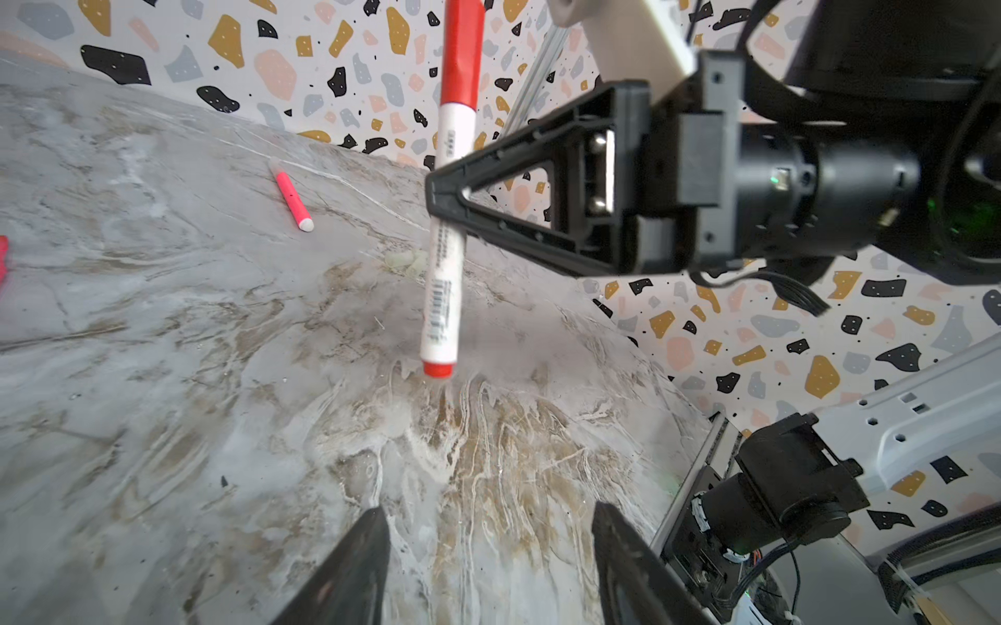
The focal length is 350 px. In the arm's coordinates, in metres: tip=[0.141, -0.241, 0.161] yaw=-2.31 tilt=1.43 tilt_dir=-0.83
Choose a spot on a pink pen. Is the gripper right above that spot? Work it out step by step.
Pink pen: at (300, 213)
Where the gripper would land: below the picture
Gap right in the picture ≈ -0.164 m
Gap up in the picture ≈ 0.349 m
Picture right, in the arm's axes = (cos(yaw), sin(yaw)) = (cos(-2.31), sin(-2.31)) = (-0.674, -0.739)
Picture up, in the arm's axes = (-sin(yaw), cos(yaw)) = (0.739, -0.674)
Move = gap right * picture right + gap up * picture up = -0.164 * (-0.674, -0.739) + 0.349 * (0.739, -0.674) = (0.368, -0.114) m
Target = tip + move = (0.141, -0.241) + (0.368, -0.114) = (0.509, -0.355) m
Distance to move = sqrt(0.368^2 + (-0.114)^2) = 0.385 m
Lined up (within 0.02 m)? 0.385 >= 0.02, so no
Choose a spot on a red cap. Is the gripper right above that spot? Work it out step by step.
Red cap: at (464, 55)
Where the gripper would land: below the picture
Gap right in the picture ≈ -0.056 m
Gap up in the picture ≈ 0.129 m
Picture right, in the arm's axes = (cos(yaw), sin(yaw)) = (cos(-2.31), sin(-2.31)) = (-0.674, -0.739)
Picture up, in the arm's axes = (-sin(yaw), cos(yaw)) = (0.739, -0.674)
Move = gap right * picture right + gap up * picture up = -0.056 * (-0.674, -0.739) + 0.129 * (0.739, -0.674) = (0.133, -0.046) m
Target = tip + move = (0.141, -0.241) + (0.133, -0.046) = (0.274, -0.287) m
Distance to move = sqrt(0.133^2 + (-0.046)^2) = 0.141 m
Lined up (within 0.02 m)? 0.141 >= 0.02, so no
